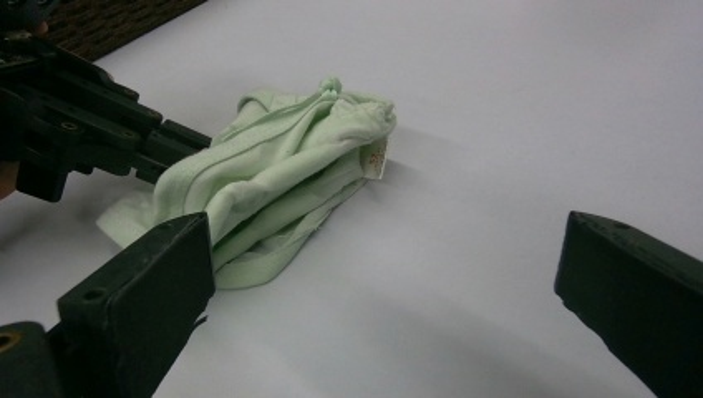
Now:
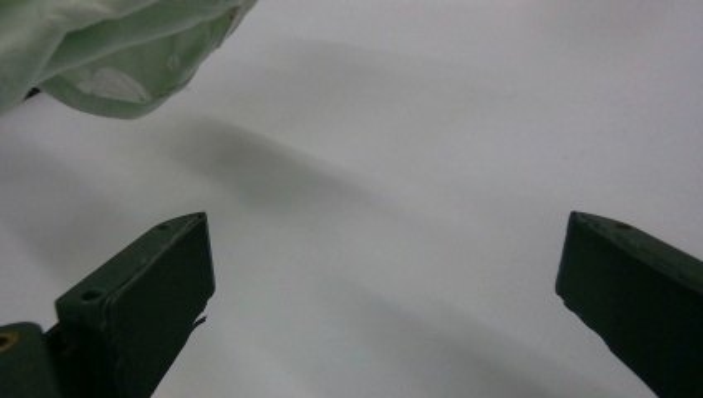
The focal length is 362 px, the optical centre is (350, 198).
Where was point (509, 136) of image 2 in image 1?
[514, 133]
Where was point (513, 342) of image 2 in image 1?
[519, 341]
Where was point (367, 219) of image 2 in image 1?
[371, 217]
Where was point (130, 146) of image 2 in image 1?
hidden
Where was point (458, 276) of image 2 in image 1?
[463, 274]
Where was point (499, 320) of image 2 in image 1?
[505, 319]
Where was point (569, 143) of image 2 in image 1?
[575, 139]
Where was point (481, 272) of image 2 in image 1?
[487, 271]
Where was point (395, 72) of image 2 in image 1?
[398, 68]
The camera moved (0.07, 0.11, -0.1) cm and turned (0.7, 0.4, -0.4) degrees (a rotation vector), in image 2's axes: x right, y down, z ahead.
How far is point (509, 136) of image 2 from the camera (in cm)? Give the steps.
Match in image 1: (514, 133)
Lens distortion: small
Without the rotation = (514, 133) rotated by (-0.7, -0.4, 0.4) degrees = (511, 139)
Disparity in y = 139 - 136 = 3 px, too small to triangulate
Depth by eye ≈ 19.1 cm
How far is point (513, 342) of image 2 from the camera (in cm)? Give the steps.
Match in image 1: (519, 341)
Lens distortion: small
Without the rotation = (519, 341) rotated by (-0.7, -0.4, 0.4) degrees = (516, 347)
Disparity in y = 347 - 342 = 5 px, too small to triangulate
Depth by eye ≈ 12.2 cm
